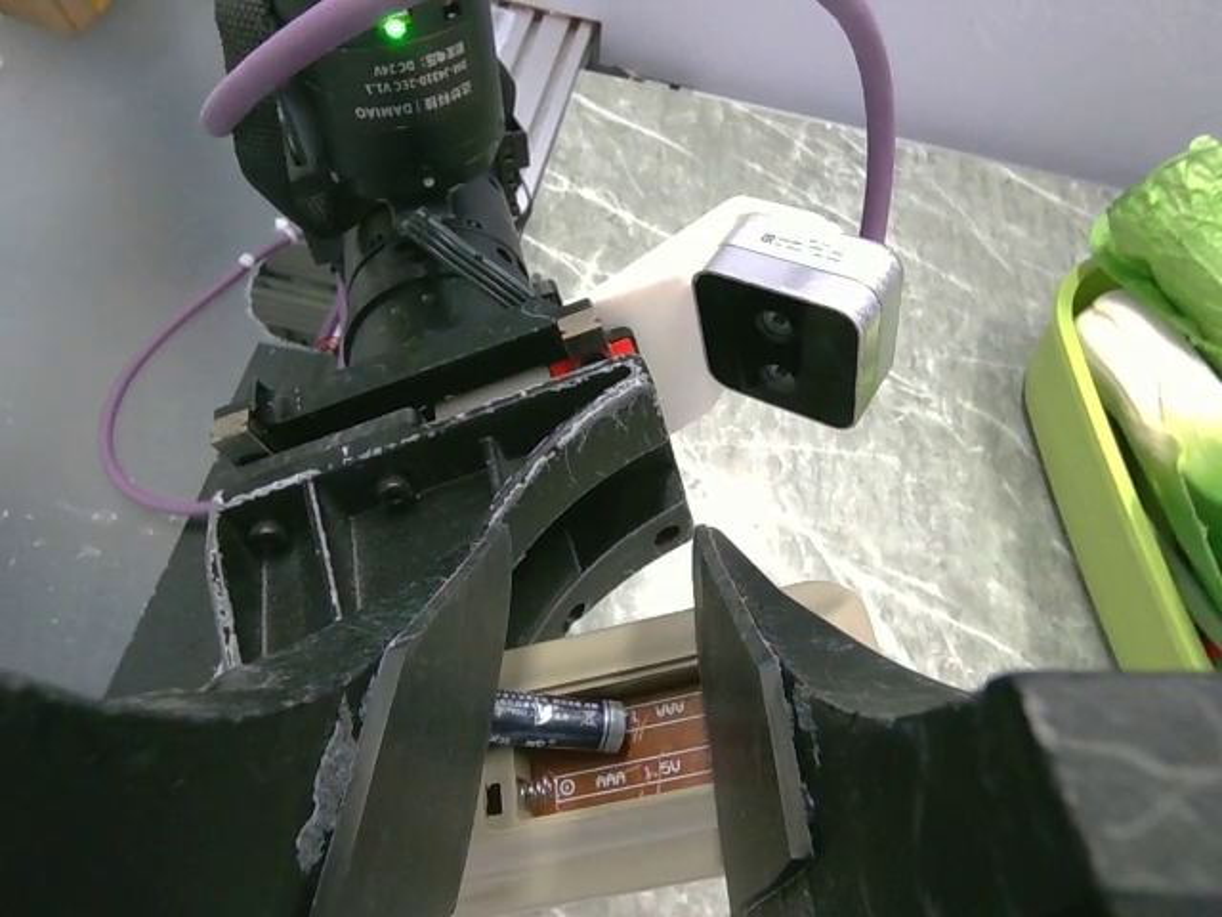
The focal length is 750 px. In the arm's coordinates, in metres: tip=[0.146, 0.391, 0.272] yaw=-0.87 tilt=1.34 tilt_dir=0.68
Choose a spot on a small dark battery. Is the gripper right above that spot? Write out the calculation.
Small dark battery: pixel (527, 721)
Where the gripper would land: (588, 599)
Offset right in the picture ≈ -0.012 m
Offset up in the picture ≈ -0.032 m
Picture right, in the arm's axes = (cos(yaw), sin(yaw)) = (cos(-0.87), sin(-0.87)) = (0.645, -0.764)
Picture up, in the arm's axes = (-sin(yaw), cos(yaw)) = (0.764, 0.645)
Move = offset right × picture right + offset up × picture up = -0.012 × (0.645, -0.764) + (-0.032) × (0.764, 0.645) = (-0.032, -0.011) m
Target = tip + move = (0.146, 0.391) + (-0.032, -0.011) = (0.114, 0.380) m
Length of the move = √((-0.032)² + (-0.011)²) = 0.034 m
Lined up (within 0.02 m)? 0.034 ≥ 0.02, so no
